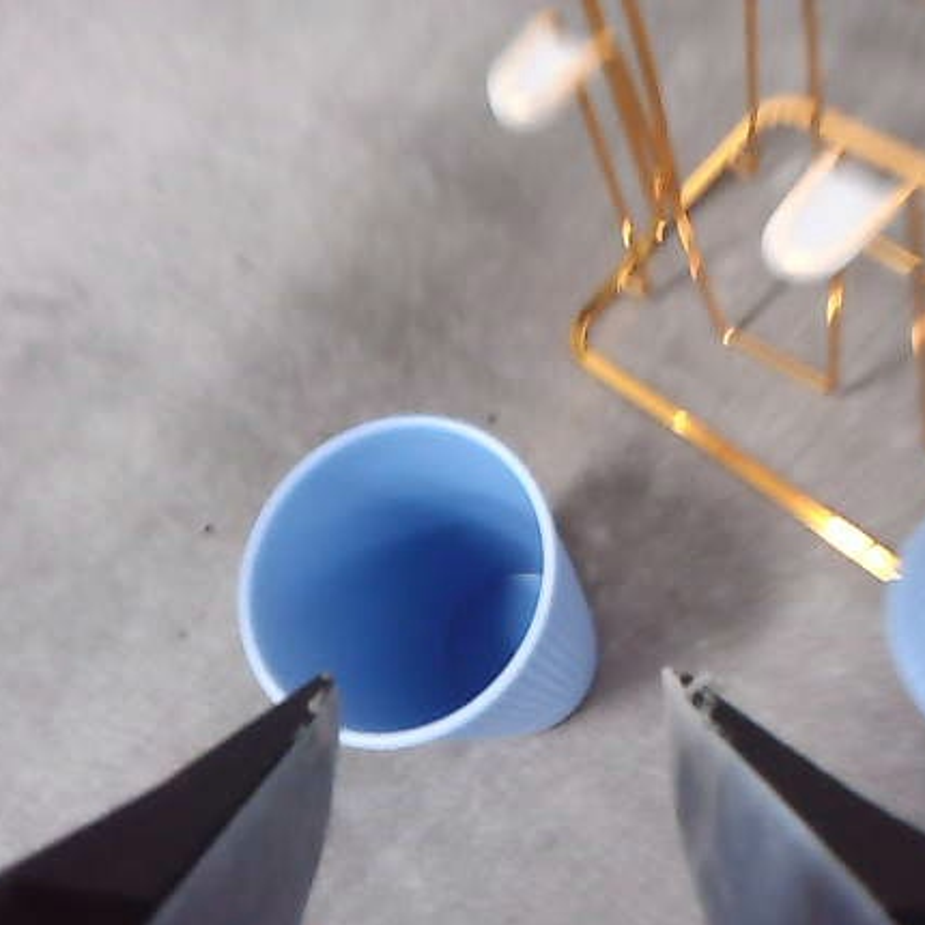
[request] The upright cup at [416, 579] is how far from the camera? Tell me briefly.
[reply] Around 313 millimeters.
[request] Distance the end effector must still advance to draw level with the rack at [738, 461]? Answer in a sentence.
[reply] I'd say 207 millimeters.
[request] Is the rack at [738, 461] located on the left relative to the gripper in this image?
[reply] No.
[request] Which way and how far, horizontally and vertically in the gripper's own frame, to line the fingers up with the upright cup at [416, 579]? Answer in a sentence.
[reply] The alignment correction needed for the upright cup at [416, 579] in gripper coordinates is 34 millimeters left and 61 millimeters down.
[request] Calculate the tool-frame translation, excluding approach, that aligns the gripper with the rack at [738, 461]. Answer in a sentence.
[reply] To line the gripper up with the rack at [738, 461] in its own frame, it should move 74 millimeters right and 30 millimeters down.
